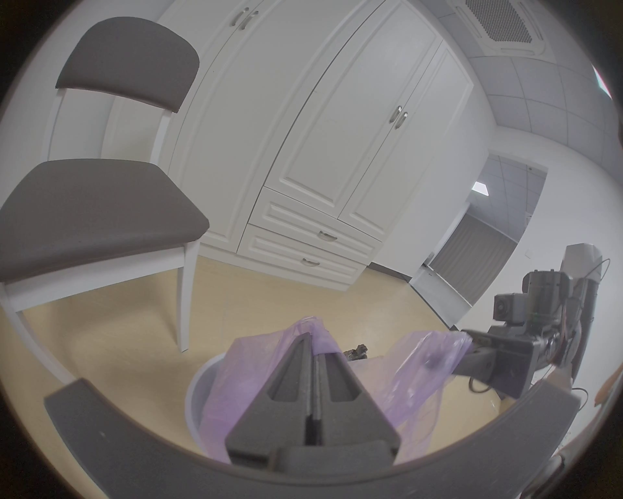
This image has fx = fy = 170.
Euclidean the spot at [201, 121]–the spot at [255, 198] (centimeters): 38
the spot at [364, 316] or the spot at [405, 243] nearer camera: spot at [364, 316]
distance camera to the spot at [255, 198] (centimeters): 69
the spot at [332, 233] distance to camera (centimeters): 88
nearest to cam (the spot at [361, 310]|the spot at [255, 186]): spot at [255, 186]
